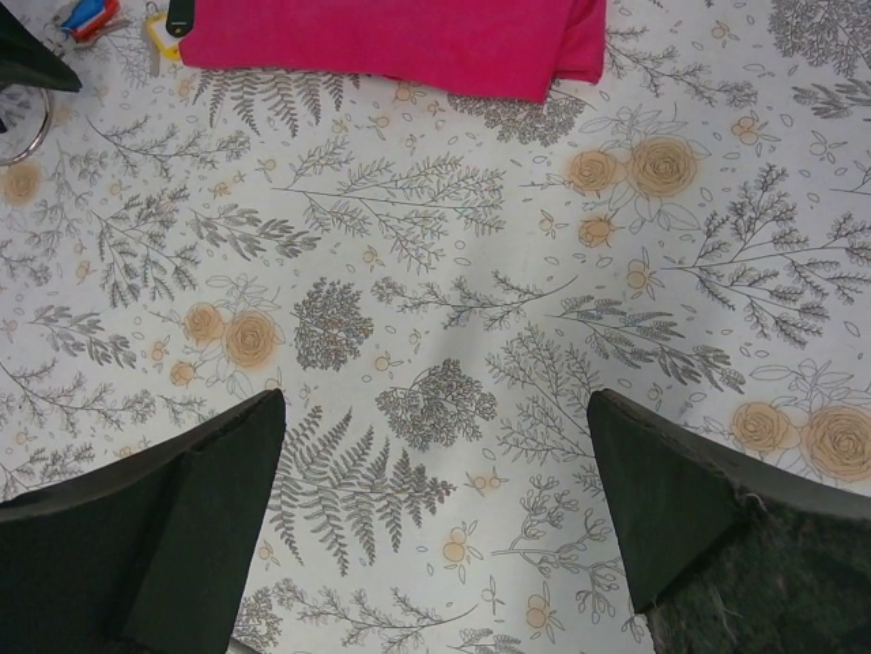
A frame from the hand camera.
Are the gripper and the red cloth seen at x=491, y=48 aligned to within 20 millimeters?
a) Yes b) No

b

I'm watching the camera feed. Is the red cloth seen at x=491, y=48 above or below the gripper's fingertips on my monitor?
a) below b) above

b

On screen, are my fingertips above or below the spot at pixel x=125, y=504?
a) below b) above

b

